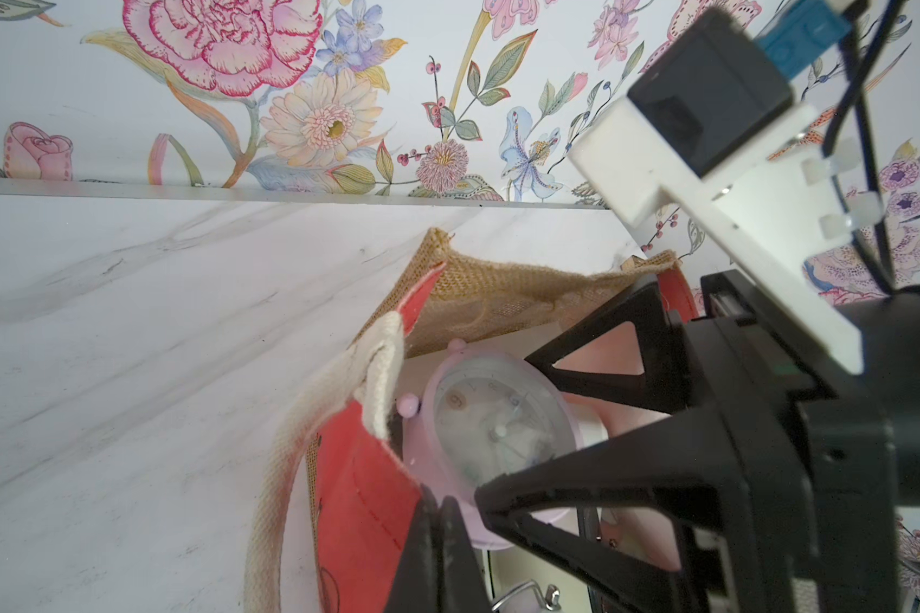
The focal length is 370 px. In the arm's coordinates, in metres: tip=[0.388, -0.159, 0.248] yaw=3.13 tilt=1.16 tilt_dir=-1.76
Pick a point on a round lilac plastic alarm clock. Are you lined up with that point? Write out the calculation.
Round lilac plastic alarm clock: pixel (493, 422)
Where the gripper would land if lowered vertically: (314, 581)
Offset right in the picture ≈ 0.041 m
Offset up in the picture ≈ 0.046 m
Picture right, in the arm's axes = (cos(yaw), sin(yaw)) = (cos(3.13), sin(3.13)) = (-1.000, 0.012)
Picture up, in the arm's axes = (-sin(yaw), cos(yaw)) = (-0.012, -1.000)
Move = offset right × picture right + offset up × picture up = 0.041 × (-1.000, 0.012) + 0.046 × (-0.012, -1.000) = (-0.042, -0.046) m
New position = tip + move = (0.388, -0.159) + (-0.042, -0.046) = (0.346, -0.205) m
Distance to move = √((-0.042)² + (-0.046)²) = 0.062 m
Lined up (within 0.02 m)? 0.062 ≥ 0.02, so no
